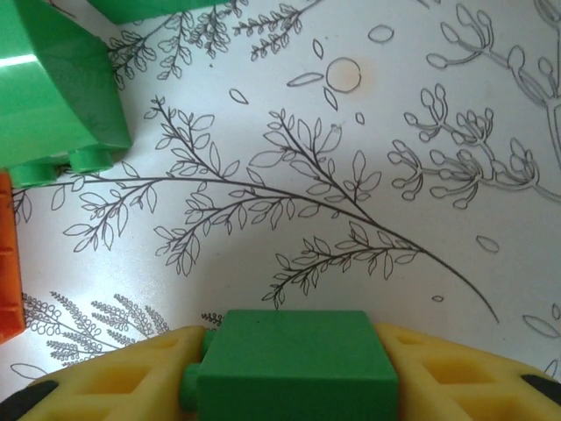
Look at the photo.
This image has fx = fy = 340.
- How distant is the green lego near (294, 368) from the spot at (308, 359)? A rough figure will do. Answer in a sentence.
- distance from the spot at (308, 359) to the green lego near (294, 368) is roughly 4 mm
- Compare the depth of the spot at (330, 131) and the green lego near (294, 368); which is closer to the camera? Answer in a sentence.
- From the camera's viewpoint, the closer of the spot at (330, 131) and the green lego near (294, 368) is the green lego near (294, 368).
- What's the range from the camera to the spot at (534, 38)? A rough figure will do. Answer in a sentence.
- The camera sees the spot at (534, 38) at a depth of 85 mm.
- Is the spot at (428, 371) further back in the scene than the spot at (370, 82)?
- no
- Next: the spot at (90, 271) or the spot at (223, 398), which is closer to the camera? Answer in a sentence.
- The spot at (90, 271) and the spot at (223, 398) differ in depth, and the closer of them is the spot at (223, 398).
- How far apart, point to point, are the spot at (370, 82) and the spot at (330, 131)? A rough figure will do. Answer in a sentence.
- Going straight from the spot at (370, 82) to the spot at (330, 131) covers 16 mm.
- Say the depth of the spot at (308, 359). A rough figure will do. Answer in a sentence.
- The scene depth at the spot at (308, 359) is 70 mm.
